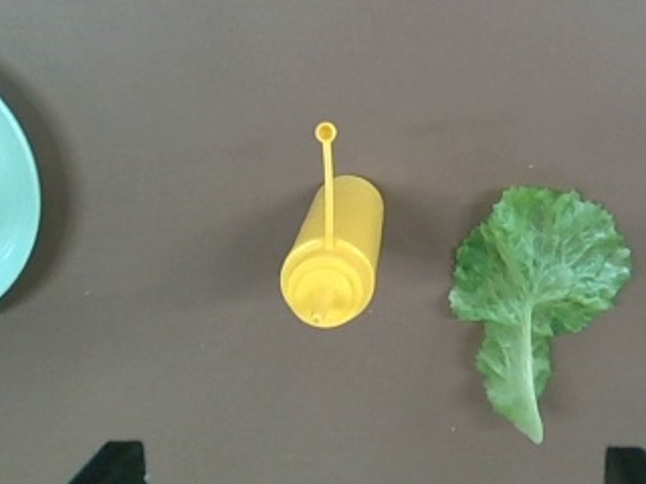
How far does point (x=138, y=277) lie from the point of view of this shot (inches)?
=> 22.2 in.
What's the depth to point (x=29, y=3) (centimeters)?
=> 51.3 cm.
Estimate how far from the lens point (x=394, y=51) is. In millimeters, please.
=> 495 mm.
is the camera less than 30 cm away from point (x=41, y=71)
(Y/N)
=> N.
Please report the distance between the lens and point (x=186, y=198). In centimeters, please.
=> 54.2 cm.
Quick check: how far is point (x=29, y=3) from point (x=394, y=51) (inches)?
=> 9.2 in.
